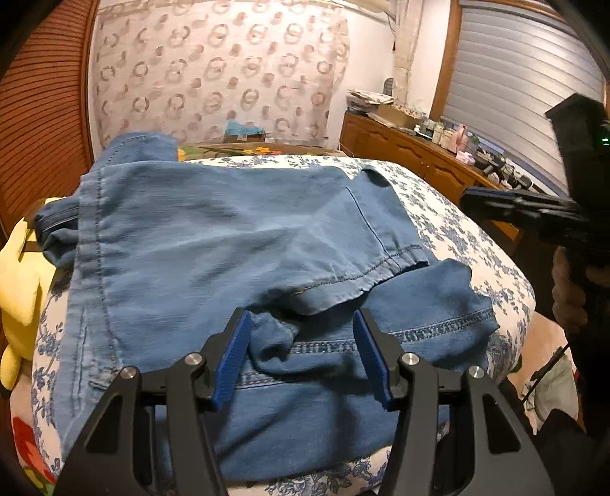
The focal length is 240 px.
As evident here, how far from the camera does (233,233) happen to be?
0.187 meters

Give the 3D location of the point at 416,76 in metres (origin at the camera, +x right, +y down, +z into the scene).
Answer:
(1.058, -1.653, 1.535)

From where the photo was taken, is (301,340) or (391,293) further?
(391,293)

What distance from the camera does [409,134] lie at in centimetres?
149.9

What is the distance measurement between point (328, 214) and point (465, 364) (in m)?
0.182

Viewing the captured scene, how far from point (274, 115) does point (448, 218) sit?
1940mm

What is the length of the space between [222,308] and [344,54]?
2413 mm

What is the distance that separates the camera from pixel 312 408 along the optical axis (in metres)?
0.108

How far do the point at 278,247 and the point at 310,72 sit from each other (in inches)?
84.49

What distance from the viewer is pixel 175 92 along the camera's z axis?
4.452 ft

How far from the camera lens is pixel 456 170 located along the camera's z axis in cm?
114.4

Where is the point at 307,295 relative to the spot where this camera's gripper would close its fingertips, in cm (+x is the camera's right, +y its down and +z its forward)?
(0.2, -0.9, 0.9)

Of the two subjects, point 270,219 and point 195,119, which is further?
point 195,119

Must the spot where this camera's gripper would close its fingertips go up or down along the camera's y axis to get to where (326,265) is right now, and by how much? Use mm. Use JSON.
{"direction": "up", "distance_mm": 27}

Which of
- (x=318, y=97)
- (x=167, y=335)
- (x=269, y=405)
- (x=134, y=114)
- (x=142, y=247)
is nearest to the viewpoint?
(x=269, y=405)

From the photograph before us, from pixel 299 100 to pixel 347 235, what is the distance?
2.092 m

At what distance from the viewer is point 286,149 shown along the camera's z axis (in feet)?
4.480

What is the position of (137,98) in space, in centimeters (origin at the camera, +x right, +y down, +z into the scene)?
(-134.3, -125.8, 122.3)

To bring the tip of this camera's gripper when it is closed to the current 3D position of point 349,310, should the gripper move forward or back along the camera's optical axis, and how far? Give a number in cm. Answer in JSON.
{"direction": "forward", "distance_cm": 2.4}

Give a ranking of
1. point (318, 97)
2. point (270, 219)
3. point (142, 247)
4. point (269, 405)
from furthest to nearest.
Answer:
point (318, 97)
point (270, 219)
point (142, 247)
point (269, 405)

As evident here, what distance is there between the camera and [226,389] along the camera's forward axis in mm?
71

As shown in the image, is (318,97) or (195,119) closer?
(195,119)

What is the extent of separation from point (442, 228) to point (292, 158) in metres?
0.305

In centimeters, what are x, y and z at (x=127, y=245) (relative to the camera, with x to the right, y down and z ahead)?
(-13.2, -0.6, 14.0)

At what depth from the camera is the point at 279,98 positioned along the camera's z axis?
68.34 inches

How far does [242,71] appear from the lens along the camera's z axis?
1.464 meters

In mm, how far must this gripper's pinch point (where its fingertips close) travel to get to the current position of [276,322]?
17
